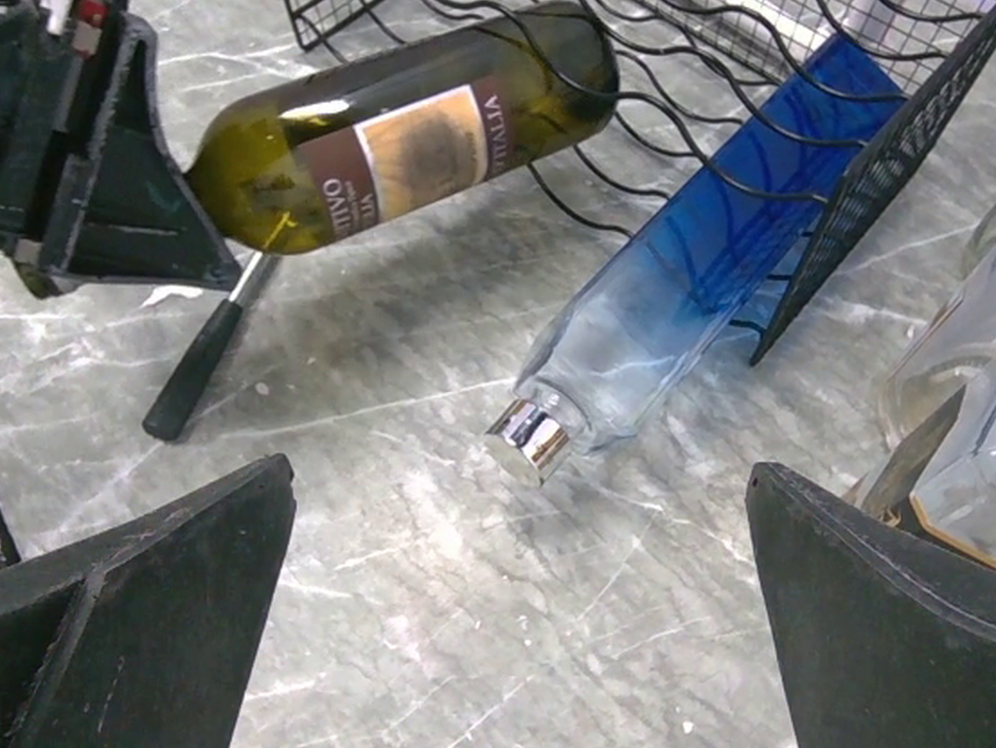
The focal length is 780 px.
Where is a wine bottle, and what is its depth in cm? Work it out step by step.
Position in the image: (382, 133)
Opposite edges: (380, 54), (429, 202)
Size in pixels = √((429 − 380)² + (202 − 54)²) = 156 px
True size ≈ 6.9 cm
Depth = focal length × true size / size in pixels = 780 × 6.9 / 156 = 34.5 cm
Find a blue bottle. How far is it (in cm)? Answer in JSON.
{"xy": [624, 340], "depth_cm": 34.5}
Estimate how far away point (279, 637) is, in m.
0.353
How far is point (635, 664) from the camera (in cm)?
35.4
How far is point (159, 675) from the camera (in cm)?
10.0
